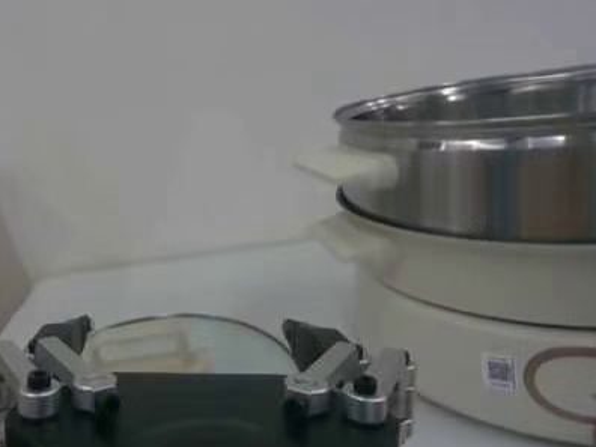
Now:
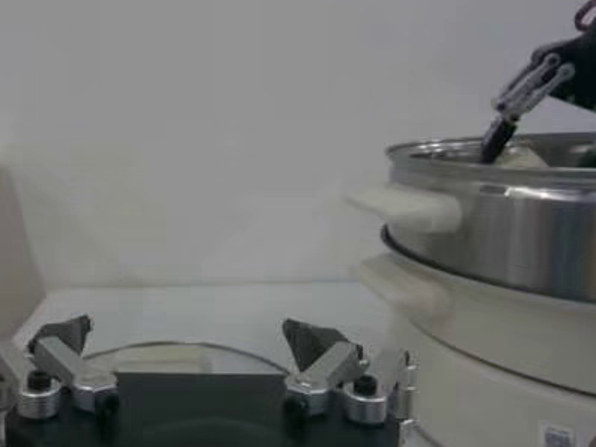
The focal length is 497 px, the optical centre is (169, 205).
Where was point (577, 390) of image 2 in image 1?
[511, 321]
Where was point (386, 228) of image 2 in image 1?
[340, 189]
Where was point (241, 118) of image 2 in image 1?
[202, 92]
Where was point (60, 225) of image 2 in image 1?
[39, 216]
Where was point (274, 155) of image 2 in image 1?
[238, 125]
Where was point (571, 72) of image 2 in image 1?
moved
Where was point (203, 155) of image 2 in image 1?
[170, 133]
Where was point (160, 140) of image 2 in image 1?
[125, 123]
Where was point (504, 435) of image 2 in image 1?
[455, 369]
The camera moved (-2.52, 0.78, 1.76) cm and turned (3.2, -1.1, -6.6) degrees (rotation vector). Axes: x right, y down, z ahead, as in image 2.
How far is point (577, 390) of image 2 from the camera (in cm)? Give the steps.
Match in image 1: (511, 321)
Lens distortion: small
Without the rotation = (511, 321) rotated by (-3.2, 1.1, 6.6) degrees = (513, 393)
Shift in x = 513 − 577 = -64 px
Pixels from centre = 513 − 169 = 344 px
Depth = (focal length × move right − pixels from centre × move ahead) ÷ shift = (497 × (-2.52) − 344 × 1.76) ÷ (-64) = (-1252.44 − 605.44) ÷ (-64) = -1857.88 ÷ (-64) = 29.0 cm
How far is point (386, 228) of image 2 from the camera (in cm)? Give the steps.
Match in image 1: (340, 189)
Lens distortion: small
Without the rotation = (340, 189) rotated by (-3.2, 1.1, 6.6) degrees = (350, 237)
Shift in x = 350 − 386 = -36 px
Pixels from centre = 350 − 169 = 181 px
Depth = (focal length × move right − pixels from centre × move ahead) ÷ shift = (497 × (-2.52) − 181 × 1.76) ÷ (-36) = (-1252.44 − 318.56) ÷ (-36) = -1571 ÷ (-36) = 43.6 cm
